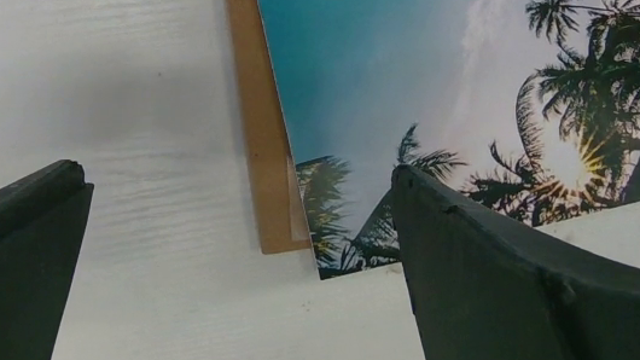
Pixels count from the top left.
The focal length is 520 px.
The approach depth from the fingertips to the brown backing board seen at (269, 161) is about 35 mm.
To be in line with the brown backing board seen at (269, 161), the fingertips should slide 11 mm to the right.
